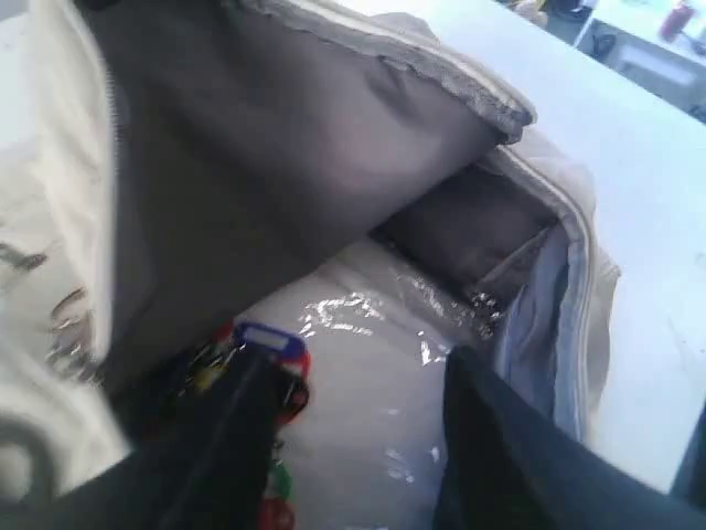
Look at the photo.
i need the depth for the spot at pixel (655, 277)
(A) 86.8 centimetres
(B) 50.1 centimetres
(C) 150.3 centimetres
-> (B)
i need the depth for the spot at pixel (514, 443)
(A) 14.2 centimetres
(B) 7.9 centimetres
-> (B)
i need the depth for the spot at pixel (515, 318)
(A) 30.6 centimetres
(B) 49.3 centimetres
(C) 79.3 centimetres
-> (A)
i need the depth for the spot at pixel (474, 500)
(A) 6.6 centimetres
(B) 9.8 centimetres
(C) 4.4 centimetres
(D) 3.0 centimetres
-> (B)
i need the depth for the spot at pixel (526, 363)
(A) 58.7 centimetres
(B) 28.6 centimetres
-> (B)
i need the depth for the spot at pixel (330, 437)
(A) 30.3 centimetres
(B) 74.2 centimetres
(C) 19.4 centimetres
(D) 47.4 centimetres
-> (A)
